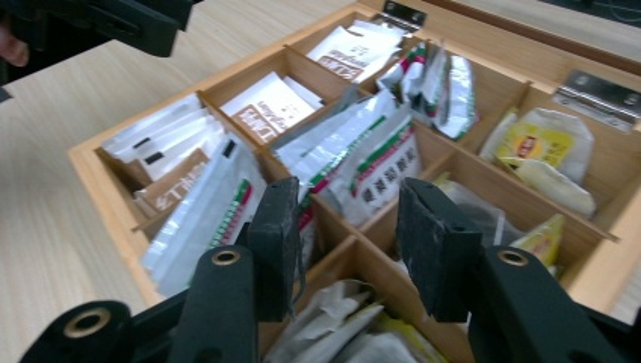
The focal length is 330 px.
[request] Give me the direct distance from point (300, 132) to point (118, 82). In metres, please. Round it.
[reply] about 0.29 metres
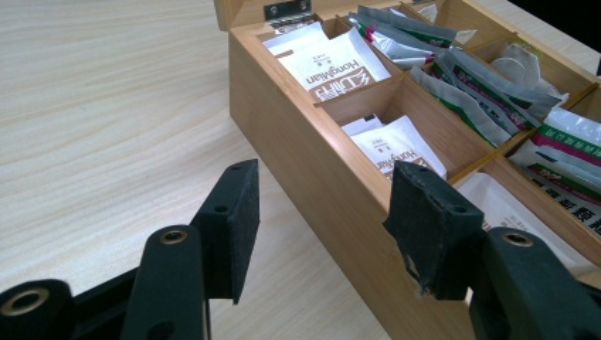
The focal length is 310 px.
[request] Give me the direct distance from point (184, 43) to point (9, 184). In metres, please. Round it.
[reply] about 0.18 metres
